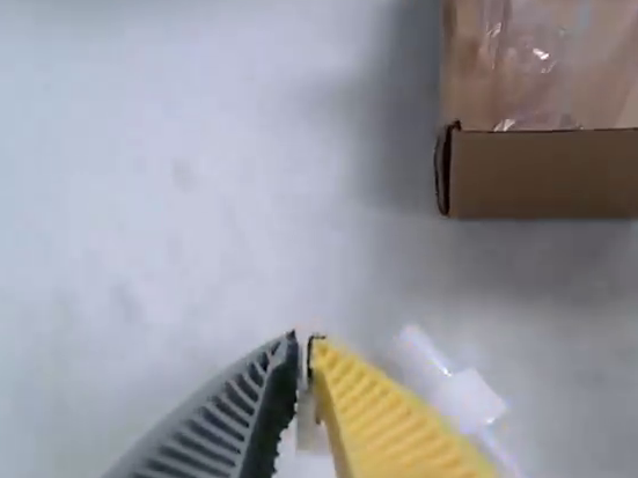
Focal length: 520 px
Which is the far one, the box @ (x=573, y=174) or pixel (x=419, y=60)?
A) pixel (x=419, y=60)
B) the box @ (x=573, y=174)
A) pixel (x=419, y=60)
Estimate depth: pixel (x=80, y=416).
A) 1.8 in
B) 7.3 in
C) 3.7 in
B) 7.3 in
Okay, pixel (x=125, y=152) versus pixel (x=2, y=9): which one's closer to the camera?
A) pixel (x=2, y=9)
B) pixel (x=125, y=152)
B) pixel (x=125, y=152)
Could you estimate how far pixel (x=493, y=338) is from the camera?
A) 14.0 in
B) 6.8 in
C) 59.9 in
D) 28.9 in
B) 6.8 in
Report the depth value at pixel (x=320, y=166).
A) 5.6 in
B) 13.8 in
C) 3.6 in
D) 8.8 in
D) 8.8 in
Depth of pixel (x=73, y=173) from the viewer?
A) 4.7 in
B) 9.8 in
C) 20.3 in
B) 9.8 in
